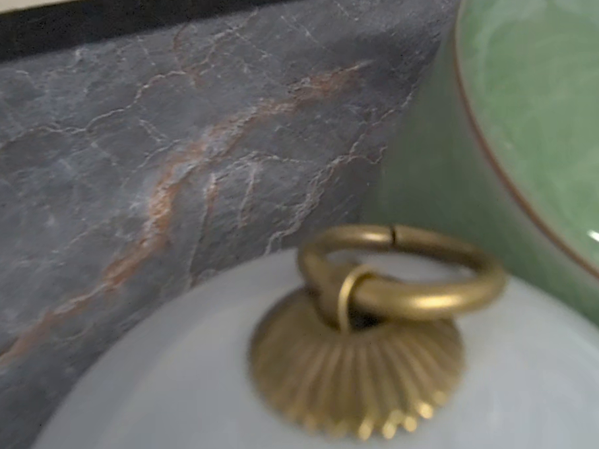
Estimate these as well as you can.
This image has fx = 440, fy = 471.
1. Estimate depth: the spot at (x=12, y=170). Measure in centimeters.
13.8 cm
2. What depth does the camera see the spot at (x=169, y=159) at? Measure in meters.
0.146 m
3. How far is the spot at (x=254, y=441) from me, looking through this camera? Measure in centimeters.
5.4 cm
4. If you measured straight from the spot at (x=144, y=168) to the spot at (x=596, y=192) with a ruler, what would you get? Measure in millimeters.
124 mm
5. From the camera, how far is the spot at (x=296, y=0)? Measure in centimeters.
17.9 cm
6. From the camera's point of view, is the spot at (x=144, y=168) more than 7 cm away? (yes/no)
yes
